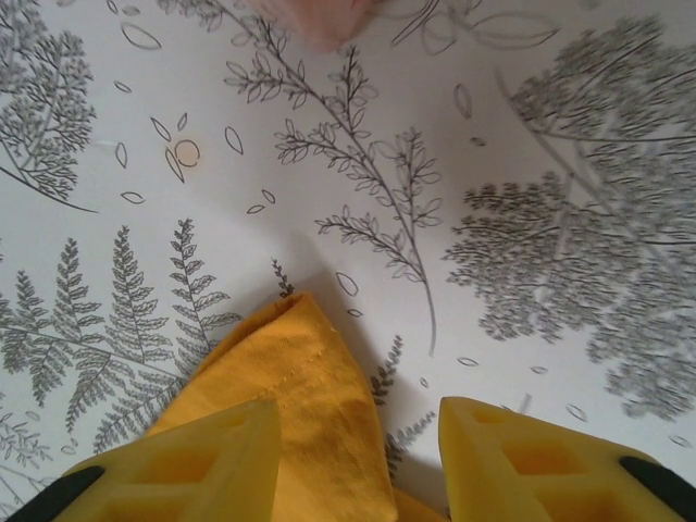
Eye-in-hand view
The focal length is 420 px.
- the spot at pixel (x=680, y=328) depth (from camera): 4.8 inches
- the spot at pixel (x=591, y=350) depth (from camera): 4.9 inches
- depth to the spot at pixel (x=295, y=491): 4.7 inches
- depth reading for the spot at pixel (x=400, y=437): 5.4 inches
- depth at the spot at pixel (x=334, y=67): 4.4 inches
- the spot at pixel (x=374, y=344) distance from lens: 5.1 inches
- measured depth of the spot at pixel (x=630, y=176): 4.4 inches
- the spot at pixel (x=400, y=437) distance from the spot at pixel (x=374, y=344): 1.3 inches
